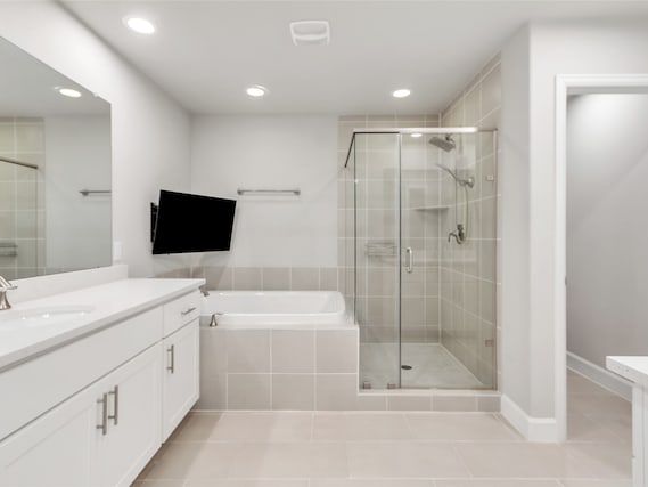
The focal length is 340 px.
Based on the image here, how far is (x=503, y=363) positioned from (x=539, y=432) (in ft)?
1.41

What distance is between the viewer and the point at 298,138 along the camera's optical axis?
11.6 ft

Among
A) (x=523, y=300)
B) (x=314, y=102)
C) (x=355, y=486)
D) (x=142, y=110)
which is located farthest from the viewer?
(x=314, y=102)

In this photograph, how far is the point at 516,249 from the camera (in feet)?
6.79

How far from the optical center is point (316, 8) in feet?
6.08

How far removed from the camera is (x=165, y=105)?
297 centimetres

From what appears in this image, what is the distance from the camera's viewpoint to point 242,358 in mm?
2308

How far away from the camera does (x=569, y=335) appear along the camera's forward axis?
9.90ft

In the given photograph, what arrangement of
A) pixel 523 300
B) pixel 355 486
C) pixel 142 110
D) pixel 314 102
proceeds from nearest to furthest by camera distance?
pixel 355 486, pixel 523 300, pixel 142 110, pixel 314 102

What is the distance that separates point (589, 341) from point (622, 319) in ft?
1.21

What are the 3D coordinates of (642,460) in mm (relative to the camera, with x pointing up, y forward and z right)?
(-452, 704, 667)

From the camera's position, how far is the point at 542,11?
1.87m

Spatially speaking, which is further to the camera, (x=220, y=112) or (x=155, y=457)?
(x=220, y=112)

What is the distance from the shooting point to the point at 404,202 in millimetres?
2468

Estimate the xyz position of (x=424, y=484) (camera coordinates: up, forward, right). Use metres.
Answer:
(-1.13, 1.59, 0.47)

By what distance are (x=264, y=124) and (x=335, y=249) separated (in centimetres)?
147

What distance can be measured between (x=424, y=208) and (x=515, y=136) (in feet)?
2.35

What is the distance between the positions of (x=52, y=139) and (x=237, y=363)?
1.64 meters

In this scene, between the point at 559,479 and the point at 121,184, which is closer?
the point at 559,479

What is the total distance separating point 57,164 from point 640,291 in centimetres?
376

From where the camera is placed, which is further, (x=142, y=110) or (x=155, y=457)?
(x=142, y=110)

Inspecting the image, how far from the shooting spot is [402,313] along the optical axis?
8.22 feet

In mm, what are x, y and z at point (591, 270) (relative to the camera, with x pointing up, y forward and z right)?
(-227, 2803, 2225)
